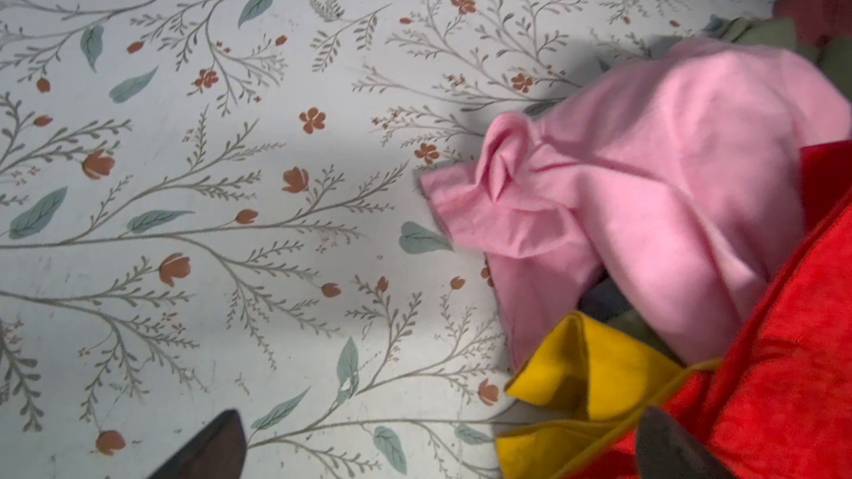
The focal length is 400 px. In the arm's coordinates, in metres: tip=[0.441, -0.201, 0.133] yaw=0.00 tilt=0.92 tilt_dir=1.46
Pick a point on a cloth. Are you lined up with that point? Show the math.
Cloth: pixel (851, 409)
Where the gripper would land if lowered straight down: (402, 420)
Offset right in the picture ≈ 0.133 m
Offset up in the picture ≈ 0.003 m
Picture right, in the arm's axes = (cos(yaw), sin(yaw)) = (cos(0.00), sin(0.00)) = (1.000, 0.000)
Picture up, in the arm's axes = (-sin(yaw), cos(yaw)) = (0.000, 1.000)
Move = offset right * picture right + offset up * picture up = 0.133 * (1.000, 0.000) + 0.003 * (0.000, 1.000) = (0.133, 0.003) m
Goal = tip + move = (0.441, -0.201) + (0.133, 0.003) = (0.574, -0.198) m
Length of the move = sqrt(0.133^2 + 0.003^2) = 0.133 m
Lined up (within 0.02 m)? 0.133 >= 0.02, so no
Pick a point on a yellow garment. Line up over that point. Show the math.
Yellow garment: pixel (596, 374)
Where the gripper would land if lowered straight down: (402, 420)
Offset right in the picture ≈ 0.075 m
Offset up in the picture ≈ 0.016 m
Picture right, in the arm's axes = (cos(yaw), sin(yaw)) = (cos(0.00), sin(0.00)) = (1.000, 0.000)
Picture up, in the arm's axes = (-sin(yaw), cos(yaw)) = (0.000, 1.000)
Move = offset right * picture right + offset up * picture up = 0.075 * (1.000, 0.000) + 0.016 * (0.000, 1.000) = (0.075, 0.016) m
Goal = tip + move = (0.441, -0.201) + (0.075, 0.016) = (0.516, -0.185) m
Length of the move = sqrt(0.075^2 + 0.016^2) = 0.077 m
Lined up already (within 0.02 m)? 0.077 >= 0.02, so no
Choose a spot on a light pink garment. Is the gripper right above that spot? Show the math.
Light pink garment: pixel (648, 180)
Where the gripper would land if lowered straight down: (402, 420)
Offset right in the picture ≈ 0.100 m
Offset up in the picture ≈ 0.088 m
Picture right, in the arm's axes = (cos(yaw), sin(yaw)) = (cos(0.00), sin(0.00)) = (1.000, 0.000)
Picture up, in the arm's axes = (-sin(yaw), cos(yaw)) = (0.000, 1.000)
Move = offset right * picture right + offset up * picture up = 0.100 * (1.000, 0.000) + 0.088 * (0.000, 1.000) = (0.100, 0.088) m
Goal = tip + move = (0.441, -0.201) + (0.100, 0.088) = (0.541, -0.113) m
Length of the move = sqrt(0.100^2 + 0.088^2) = 0.133 m
Lined up (within 0.02 m)? 0.133 >= 0.02, so no
